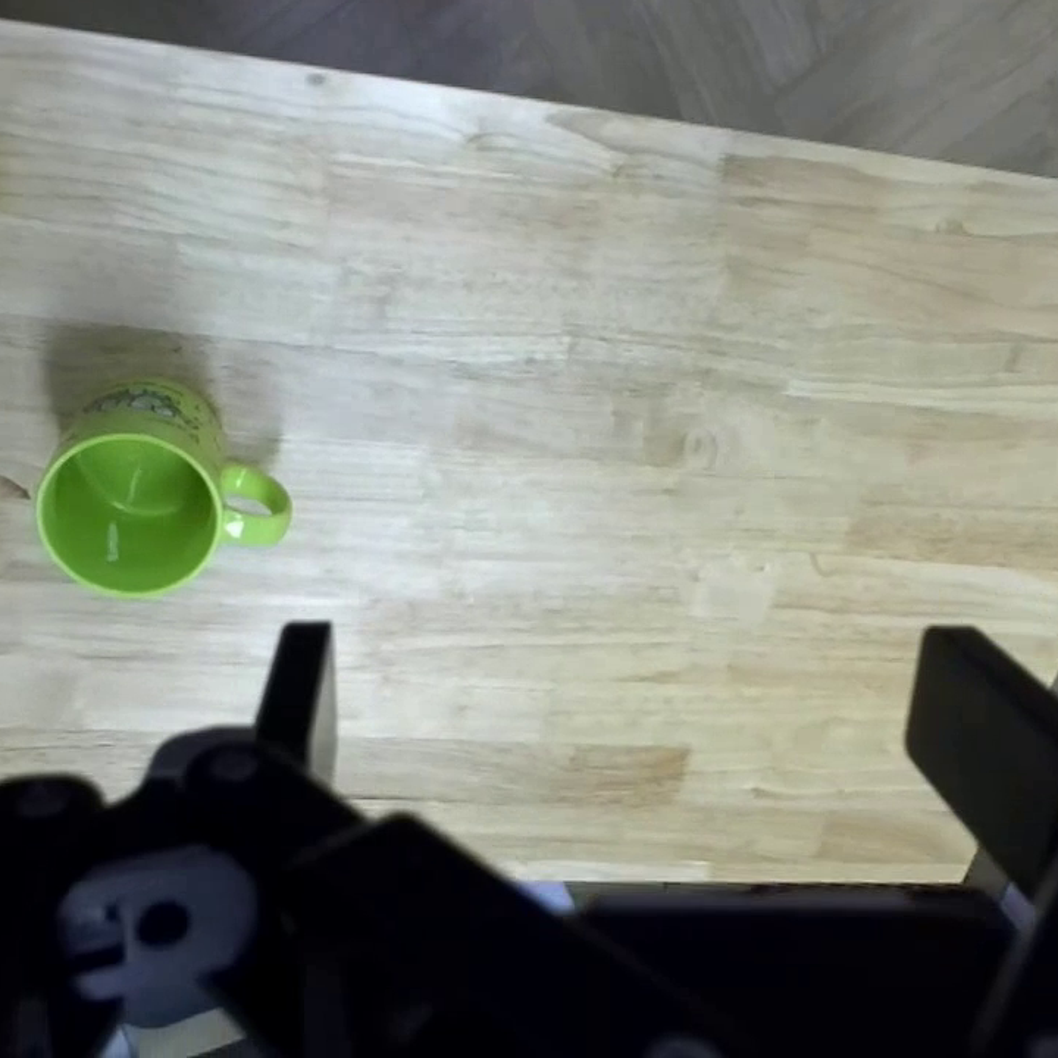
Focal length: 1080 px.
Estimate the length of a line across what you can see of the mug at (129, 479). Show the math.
Real span: about 9.3 cm
Edge pixels: (76, 417), (204, 565)
Apparent span = sqrt((204 - 76)^2 + (565 - 417)^2) = 196 px
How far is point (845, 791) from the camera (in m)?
0.783
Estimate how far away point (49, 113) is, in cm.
51.6
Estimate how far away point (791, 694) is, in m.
0.736
